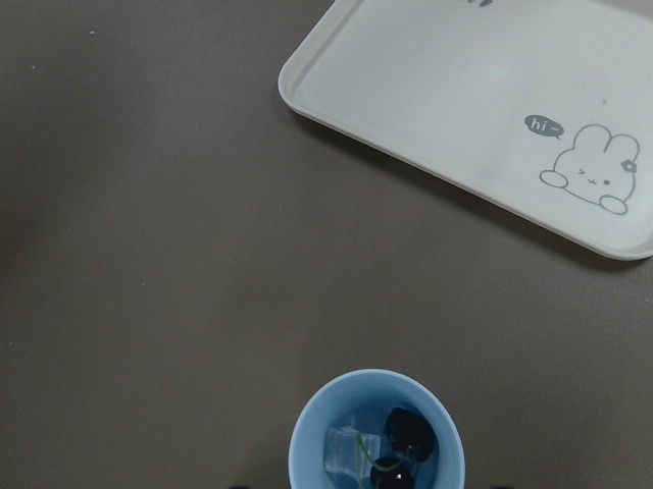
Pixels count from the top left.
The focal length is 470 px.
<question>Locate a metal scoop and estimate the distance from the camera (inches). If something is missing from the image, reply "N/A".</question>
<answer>N/A</answer>
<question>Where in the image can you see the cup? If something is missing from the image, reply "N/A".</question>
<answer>(375,433)</answer>
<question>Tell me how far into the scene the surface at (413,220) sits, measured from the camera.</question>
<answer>Somewhere near 13.2 in.</answer>
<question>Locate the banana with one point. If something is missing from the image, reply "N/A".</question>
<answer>N/A</answer>
